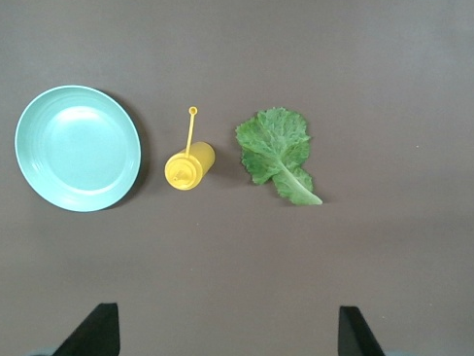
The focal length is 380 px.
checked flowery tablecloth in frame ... No.
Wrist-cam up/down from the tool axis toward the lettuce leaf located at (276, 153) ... Up.
